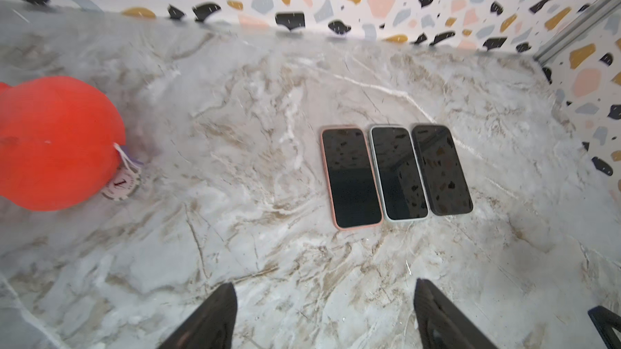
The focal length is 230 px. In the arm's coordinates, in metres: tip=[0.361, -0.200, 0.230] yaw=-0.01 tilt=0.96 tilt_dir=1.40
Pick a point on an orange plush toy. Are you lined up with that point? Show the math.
Orange plush toy: pixel (60, 121)
Going straight down, the gripper lands at: (285, 295)
Error right in the picture ≈ -0.225 m
Error up in the picture ≈ 0.139 m
Picture right, in the arm's axes = (cos(yaw), sin(yaw)) = (cos(-0.01), sin(-0.01)) = (1.000, -0.010)
Picture up, in the arm's axes = (-sin(yaw), cos(yaw)) = (0.010, 1.000)
Move = error right × picture right + error up × picture up = -0.225 × (1.000, -0.010) + 0.139 × (0.010, 1.000) = (-0.224, 0.141) m
Goal = tip + move = (0.361, -0.200) + (-0.224, 0.141) = (0.137, -0.059) m
Length of the move = √((-0.224)² + 0.141²) = 0.265 m
Lined up (within 0.02 m)? 0.265 ≥ 0.02, so no
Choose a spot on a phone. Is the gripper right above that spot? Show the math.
Phone: pixel (348, 167)
Going straight down, the gripper lands at: (285, 295)
Error right in the picture ≈ 0.081 m
Error up in the picture ≈ 0.161 m
Picture right, in the arm's axes = (cos(yaw), sin(yaw)) = (cos(-0.01), sin(-0.01)) = (1.000, -0.010)
Picture up, in the arm's axes = (-sin(yaw), cos(yaw)) = (0.010, 1.000)
Move = error right × picture right + error up × picture up = 0.081 × (1.000, -0.010) + 0.161 × (0.010, 1.000) = (0.083, 0.160) m
Goal = tip + move = (0.361, -0.200) + (0.083, 0.160) = (0.444, -0.040) m
Length of the move = √(0.083² + 0.160²) = 0.180 m
Lined up (within 0.02 m)? 0.180 ≥ 0.02, so no
